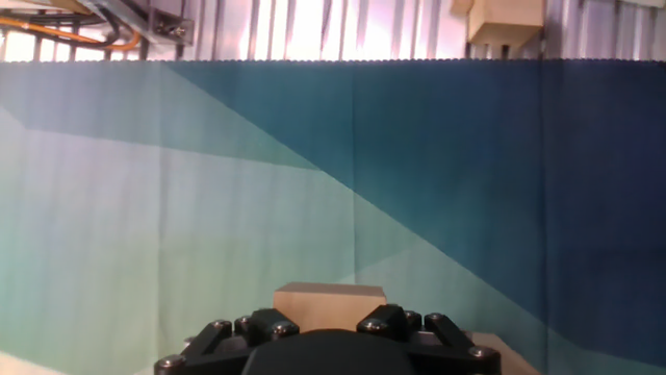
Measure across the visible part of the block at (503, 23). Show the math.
Physical size ≈ 7.6 cm
Edges: (468, 23), (542, 23)
Apparent size = 542 − 468 = 74 px
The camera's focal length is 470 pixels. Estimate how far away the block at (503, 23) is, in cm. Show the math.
Distance = focal length × physical size ÷ apparent size = 470 × 7.6 ÷ 74 = 48.3 cm
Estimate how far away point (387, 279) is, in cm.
51.0
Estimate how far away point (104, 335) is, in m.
0.51
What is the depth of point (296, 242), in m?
0.51
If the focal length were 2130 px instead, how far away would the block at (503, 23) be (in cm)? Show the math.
Distance = focal length × physical size ÷ apparent size = 2130 × 7.6 ÷ 74 = 218.8 cm
